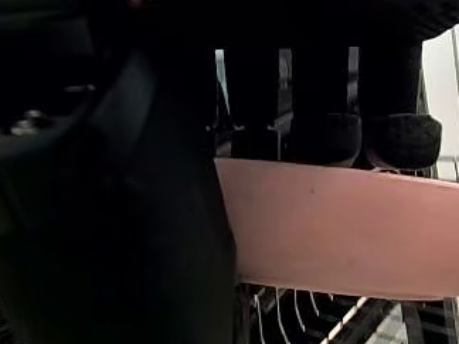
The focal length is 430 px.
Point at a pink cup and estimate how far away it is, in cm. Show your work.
Position in the image: (401, 231)
Opposite edges: (383, 297), (395, 175)
Apparent size = √((395 − 383)² + (297 − 175)²) = 123 px
True size ≈ 2.8 cm
Depth = focal length × true size / apparent size = 430 × 2.8 / 123 = 9.8 cm
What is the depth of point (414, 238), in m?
0.093
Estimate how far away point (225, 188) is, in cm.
8.5
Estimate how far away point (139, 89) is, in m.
0.054
